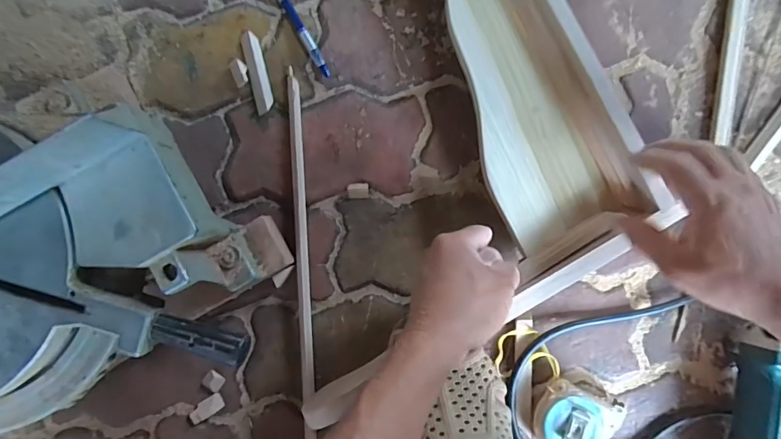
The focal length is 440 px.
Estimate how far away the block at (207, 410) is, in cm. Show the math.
Edges: (189, 419), (223, 398)
True size ≈ 4.3 cm
Size in pixels = √((223 - 189)² + (419 - 398)²) = 40 px
Depth = focal length · true size / size in pixels = 440 · 4.3 / 40 = 47.3 cm
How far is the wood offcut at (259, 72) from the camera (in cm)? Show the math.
Edges: (247, 30), (267, 112)
True size ≈ 9.4 cm
Size in pixels = √((267 - 247)² + (112 - 30)²) = 84 px
Depth = focal length · true size / size in pixels = 440 · 9.4 / 84 = 49.2 cm
